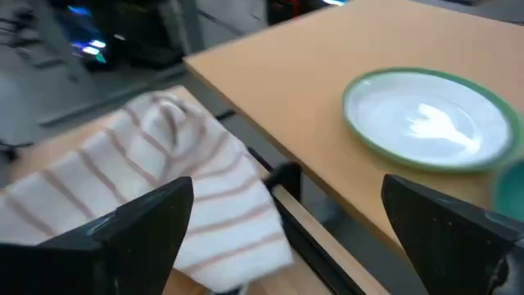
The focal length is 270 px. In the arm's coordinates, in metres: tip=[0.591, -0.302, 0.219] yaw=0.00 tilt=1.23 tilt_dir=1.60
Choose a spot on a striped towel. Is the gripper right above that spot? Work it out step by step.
Striped towel: at (162, 142)
Going straight down, the gripper lands: below the image
Offset right in the image ≈ -0.125 m
Offset up in the image ≈ 0.149 m
Image right, in the arm's axes = (cos(yaw), sin(yaw)) = (cos(0.00), sin(0.00)) = (1.000, 0.000)
Image up, in the arm's axes = (-sin(yaw), cos(yaw)) = (0.000, 1.000)
Move = offset right · image right + offset up · image up = -0.125 · (1.000, 0.000) + 0.149 · (0.000, 1.000) = (-0.125, 0.149) m
New position = tip + move = (0.591, -0.302) + (-0.125, 0.149) = (0.466, -0.153) m
Length of the move = √((-0.125)² + 0.149²) = 0.194 m
Lined up (within 0.02 m)? 0.194 ≥ 0.02, so no
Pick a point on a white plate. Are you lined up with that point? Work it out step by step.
White plate: at (419, 113)
Going straight down, the gripper lands: below the image
Offset right in the image ≈ 0.244 m
Offset up in the image ≈ 0.310 m
Image right, in the arm's axes = (cos(yaw), sin(yaw)) = (cos(0.00), sin(0.00)) = (1.000, 0.000)
Image up, in the arm's axes = (-sin(yaw), cos(yaw)) = (0.000, 1.000)
Move = offset right · image right + offset up · image up = 0.244 · (1.000, 0.000) + 0.310 · (0.000, 1.000) = (0.244, 0.310) m
New position = tip + move = (0.591, -0.302) + (0.244, 0.310) = (0.835, 0.008) m
Length of the move = √(0.244² + 0.310²) = 0.395 m
Lined up (within 0.02 m)? 0.395 ≥ 0.02, so no
